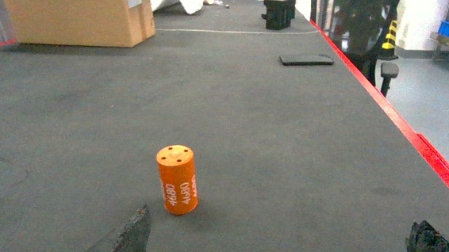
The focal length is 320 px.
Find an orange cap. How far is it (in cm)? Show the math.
Pixel: (176, 179)
Edge pixels: (173, 145), (180, 215)
Apparent size = √((180 − 173)² + (215 − 145)²) = 70 px
Physical size ≈ 9.2 cm
Depth = focal length × physical size / apparent size = 320 × 9.2 / 70 = 42.1 cm
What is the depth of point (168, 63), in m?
1.028
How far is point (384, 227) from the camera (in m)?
0.405
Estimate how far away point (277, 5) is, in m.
1.492
